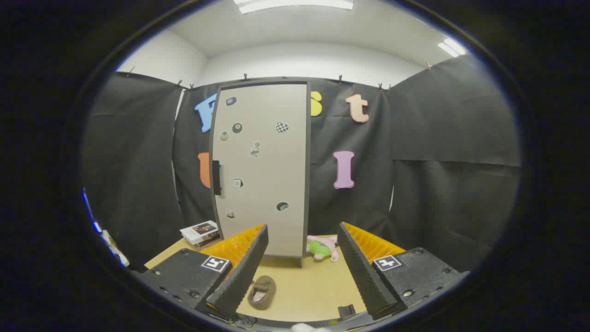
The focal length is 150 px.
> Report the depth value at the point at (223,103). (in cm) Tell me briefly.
Somewhere near 47.7 cm.
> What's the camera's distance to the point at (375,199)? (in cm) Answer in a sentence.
The camera is 104.5 cm from the point at (375,199).
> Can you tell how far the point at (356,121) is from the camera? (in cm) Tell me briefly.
100.2 cm or so.
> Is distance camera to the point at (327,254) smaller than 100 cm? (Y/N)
Y.
